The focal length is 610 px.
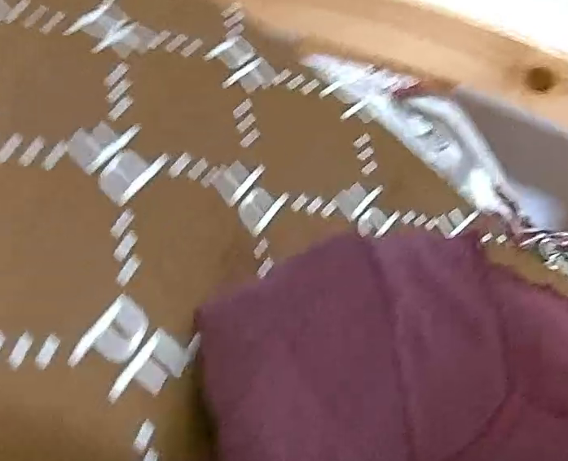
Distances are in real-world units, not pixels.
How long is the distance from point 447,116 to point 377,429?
28.9 cm

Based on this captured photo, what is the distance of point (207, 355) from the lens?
8.10 inches

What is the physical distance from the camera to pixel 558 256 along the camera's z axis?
413 millimetres

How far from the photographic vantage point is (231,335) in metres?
0.213

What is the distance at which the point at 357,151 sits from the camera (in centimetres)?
33.4

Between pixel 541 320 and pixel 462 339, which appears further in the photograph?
pixel 541 320

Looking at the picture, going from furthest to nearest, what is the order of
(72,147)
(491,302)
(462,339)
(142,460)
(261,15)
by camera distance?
(261,15), (491,302), (462,339), (72,147), (142,460)

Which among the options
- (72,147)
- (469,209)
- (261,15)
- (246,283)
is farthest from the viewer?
(261,15)

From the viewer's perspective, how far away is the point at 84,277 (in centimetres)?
19.7

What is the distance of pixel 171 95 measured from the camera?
0.867 feet

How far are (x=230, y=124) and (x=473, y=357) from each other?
0.520 ft

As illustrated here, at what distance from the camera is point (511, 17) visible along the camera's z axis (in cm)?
47.2

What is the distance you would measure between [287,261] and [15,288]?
124 mm

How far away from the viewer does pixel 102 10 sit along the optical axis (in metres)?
0.265

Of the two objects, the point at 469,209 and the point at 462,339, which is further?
the point at 469,209

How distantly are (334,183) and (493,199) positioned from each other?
16.4 cm

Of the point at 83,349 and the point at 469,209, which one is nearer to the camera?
the point at 83,349

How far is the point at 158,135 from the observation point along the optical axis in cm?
24.8

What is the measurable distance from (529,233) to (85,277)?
1.116ft

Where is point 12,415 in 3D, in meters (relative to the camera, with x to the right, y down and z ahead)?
(-0.080, 0.053, 0.159)

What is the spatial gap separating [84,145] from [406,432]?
168mm

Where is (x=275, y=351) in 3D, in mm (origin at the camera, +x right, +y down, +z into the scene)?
(-3, 44, 215)

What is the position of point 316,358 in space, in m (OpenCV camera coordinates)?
(0.013, 0.049, 0.227)
